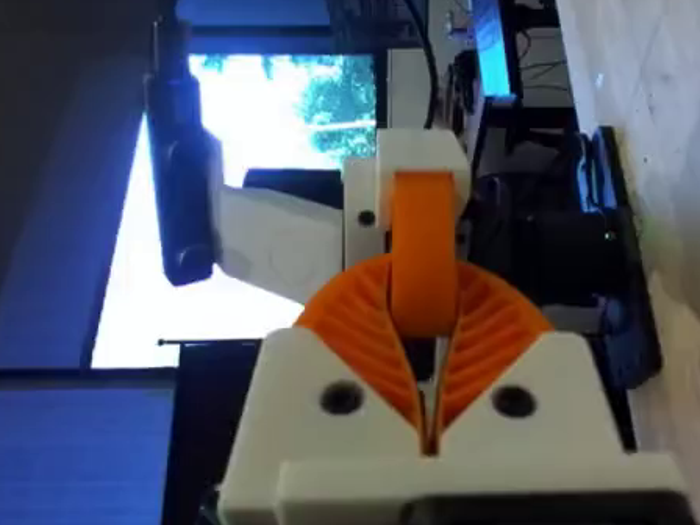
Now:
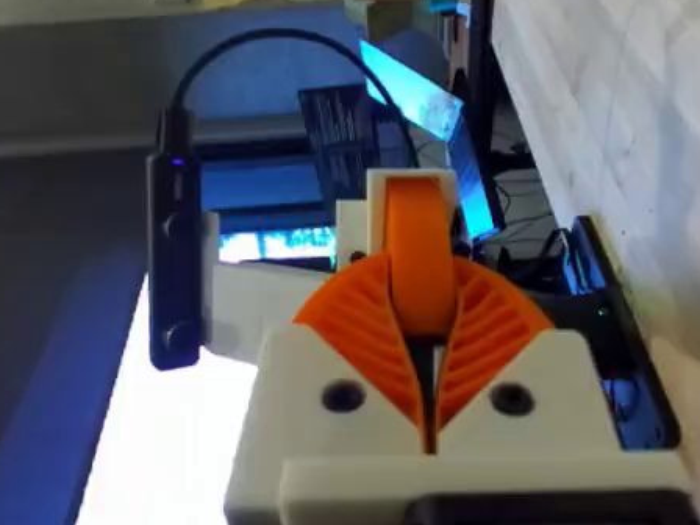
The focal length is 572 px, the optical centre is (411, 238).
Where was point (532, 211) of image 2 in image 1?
[551, 57]
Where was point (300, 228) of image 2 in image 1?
[308, 54]
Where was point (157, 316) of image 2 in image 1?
[166, 238]
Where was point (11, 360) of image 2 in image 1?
[19, 170]
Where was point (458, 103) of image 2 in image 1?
out of view
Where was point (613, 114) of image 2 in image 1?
[659, 29]
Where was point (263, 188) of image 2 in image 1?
[267, 4]
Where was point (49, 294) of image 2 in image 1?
[49, 106]
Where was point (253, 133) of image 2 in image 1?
out of view
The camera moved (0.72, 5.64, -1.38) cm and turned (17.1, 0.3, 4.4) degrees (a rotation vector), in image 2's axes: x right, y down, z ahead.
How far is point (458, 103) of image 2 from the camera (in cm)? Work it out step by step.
Same point in image 1: out of view, so can't triangulate
Depth by eye ≈ 100.7 cm
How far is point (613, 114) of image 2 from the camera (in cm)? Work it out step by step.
Same point in image 1: (659, 29)
Lens distortion: small
With the camera's turn undone = (659, 29) rotated by (-17.1, -0.3, -4.4) degrees = (630, 192)
Parallax in y = 192 - 114 = 78 px
Pixels from centre = 192 - 238 = -46 px
Depth = (focal length * move down - pixels from centre * move ahead) / parallax = (572 * 5.64 - (-46) * (-1.38)) / 78 = (3226.08 - 63.48) / 78 = 3162.6 / 78 = 40.5 cm
